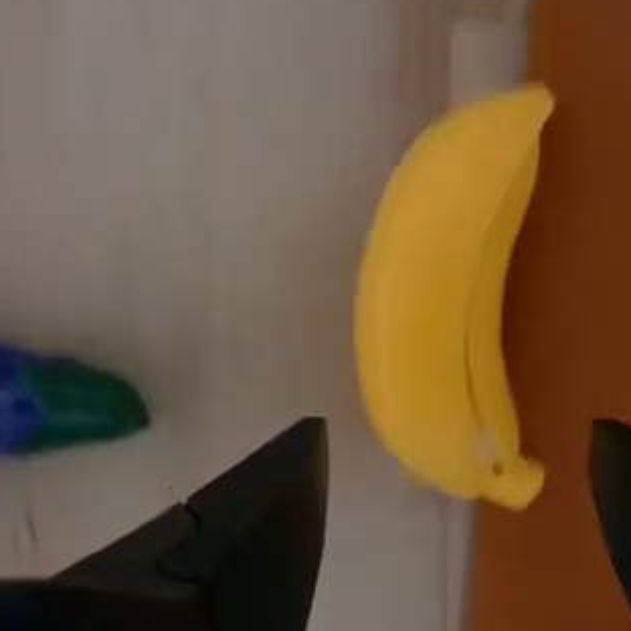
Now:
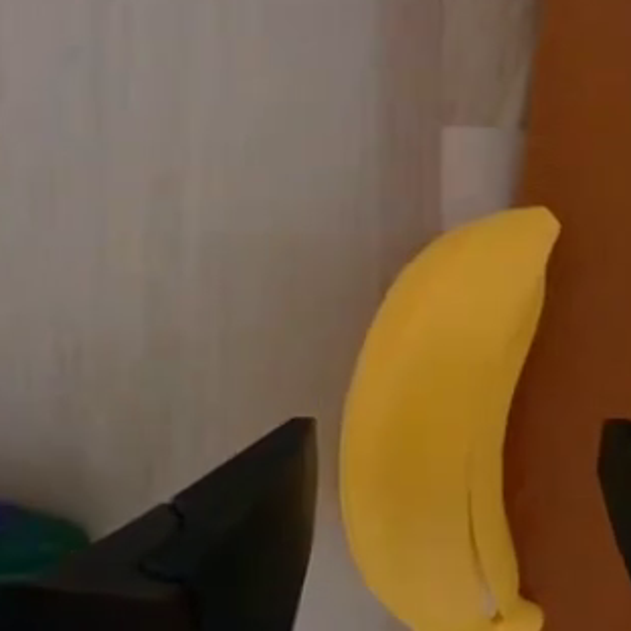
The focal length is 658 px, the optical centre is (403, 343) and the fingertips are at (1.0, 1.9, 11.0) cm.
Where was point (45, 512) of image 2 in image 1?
[102, 369]
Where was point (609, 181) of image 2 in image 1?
[606, 64]
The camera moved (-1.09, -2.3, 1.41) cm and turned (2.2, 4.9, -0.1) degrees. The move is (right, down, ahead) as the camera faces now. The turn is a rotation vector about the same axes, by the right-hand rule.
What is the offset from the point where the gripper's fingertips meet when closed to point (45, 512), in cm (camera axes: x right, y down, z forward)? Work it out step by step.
In image 1: (102, 369)
Lens distortion: small
Without the rotation = (102, 369) rotated by (-2.2, -4.9, 0.1) degrees = (30, 396)
Shift in y = 396 - 512 = -116 px
Pixels from centre = 396 - 343 = 53 px
Depth = (focal length * move down - pixels from centre * move ahead) / shift = (658 * (-2.3) - 53 * 1.41) / (-116) = (-1513.4 - 74.73) / (-116) = -1588.13 / (-116) = 13.7 cm
Right of the camera = (x - centre x) * depth / focal length = (45 - 403) * 13.7 / 658 = -7.5 cm
Down from the camera = (y - centre y) * depth / focal length = (512 - 343) * 13.7 / 658 = 3.5 cm
From the fingertips = (right, down, depth) - fingertips = (-7.5, 3.5, 13.7) - (1.0, 1.9, 11.0) = (-8.5, 1.6, 2.7) cm
Between the fingers? no
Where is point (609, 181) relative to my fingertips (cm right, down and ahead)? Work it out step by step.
In image 1: (606, 64)
Lens distortion: small
Without the rotation = (606, 64) rotated by (-2.2, -4.9, 0.1) degrees = (544, 99)
Shift in y = 99 - 181 = -82 px
Pixels from centre = 99 - 343 = -244 px
Depth = (focal length * move down - pixels from centre * move ahead) / shift = (658 * (-2.3) - (-244) * 1.41) / (-82) = (-1513.4 - (-344.04)) / (-82) = -1169.36 / (-82) = 14.3 cm
Right of the camera = (x - centre x) * depth / focal length = (609 - 403) * 14.3 / 658 = 4.5 cm
Down from the camera = (y - centre y) * depth / focal length = (181 - 343) * 14.3 / 658 = -3.5 cm
From the fingertips = (right, down, depth) - fingertips = (4.5, -3.5, 14.3) - (1.0, 1.9, 11.0) = (3.5, -5.4, 3.3) cm
Between the fingers? no
